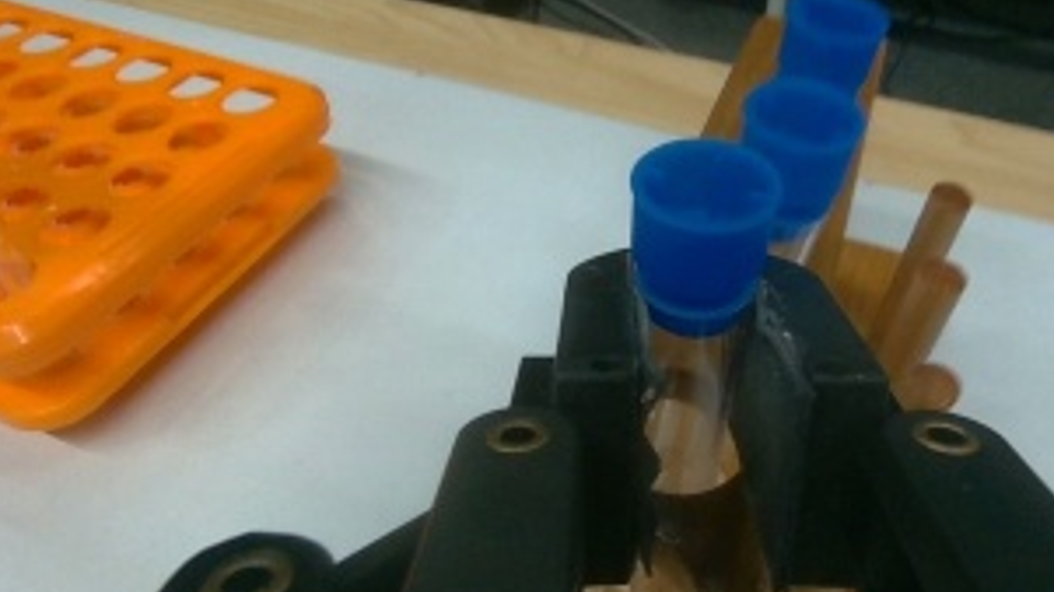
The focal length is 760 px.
the blue cap at pixel (709, 187) vs the orange rack nearer camera ... the blue cap
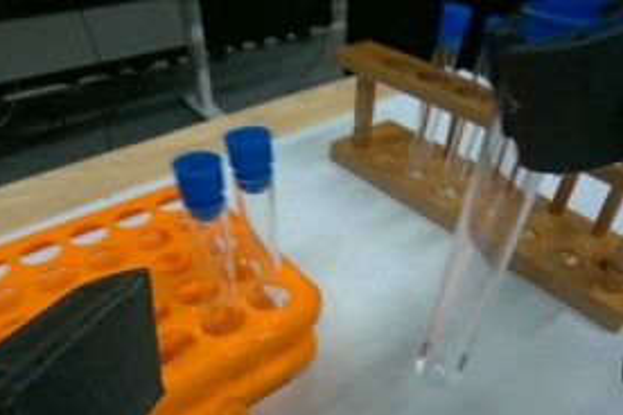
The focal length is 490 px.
the light wooden test-tube rack vs the blue cap at pixel (197, 165) nearer camera ... the blue cap
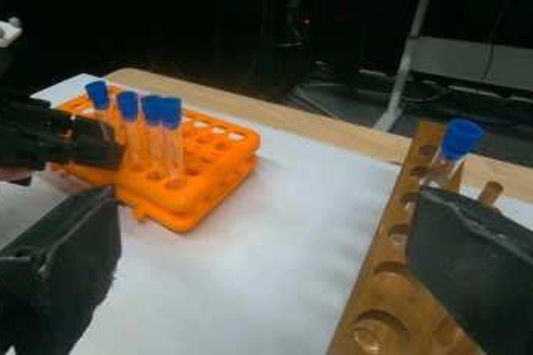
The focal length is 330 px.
the blue screw cap at pixel (464, 132) vs the blue-capped tube at pixel (127, 97) nearer camera ... the blue screw cap
